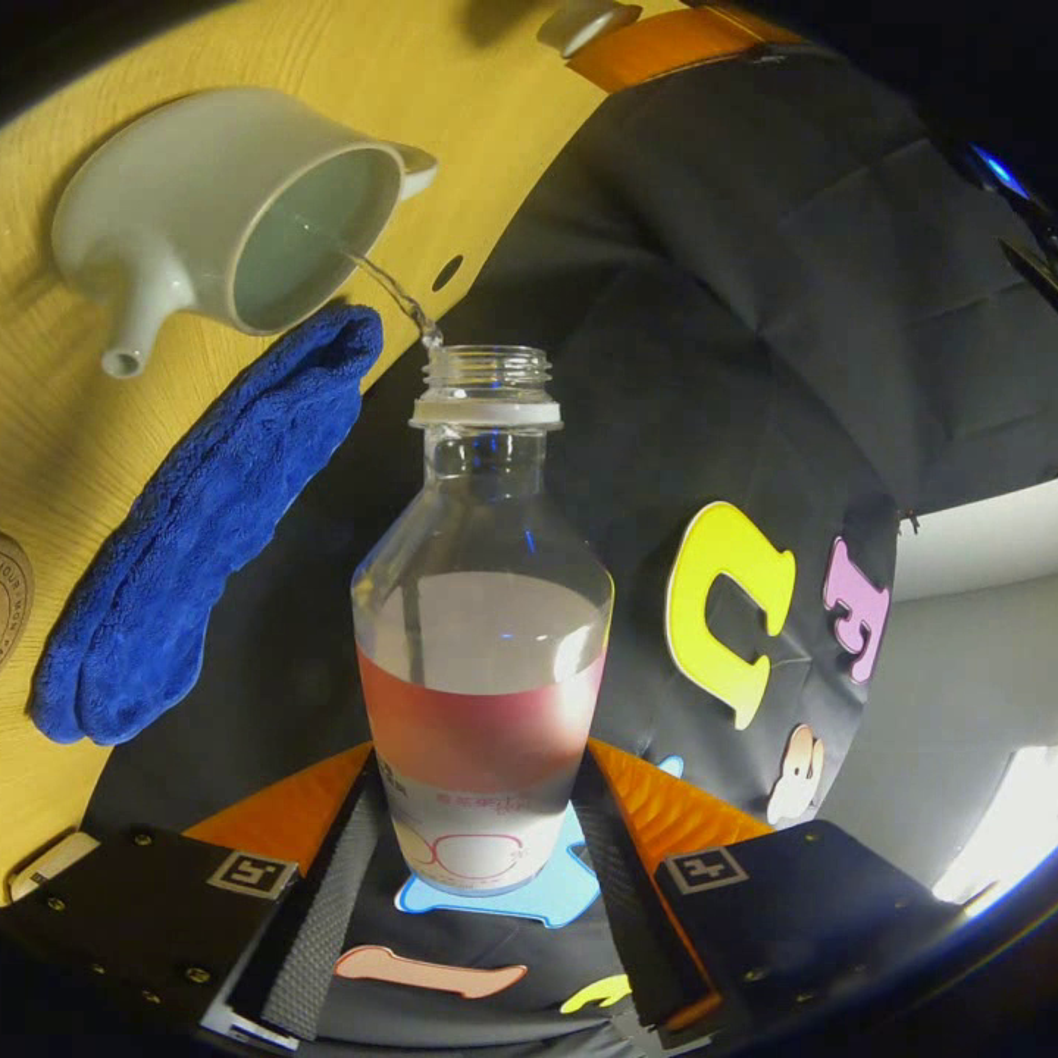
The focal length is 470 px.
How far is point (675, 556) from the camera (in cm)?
63.7
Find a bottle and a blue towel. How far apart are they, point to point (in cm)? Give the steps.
Bottle: at (481, 578), depth ≈ 8.8 cm
Blue towel: at (122, 659), depth ≈ 23.0 cm
Offset across the image ≈ 23.9 cm
Depth offset = 23.0 − 8.8 = 14.2 cm
Total distance = √(offset across the image² + depth offset²) = √(23.9² + 14.2²) = 27.8 cm
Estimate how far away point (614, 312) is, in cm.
69.4
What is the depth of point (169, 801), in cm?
35.1
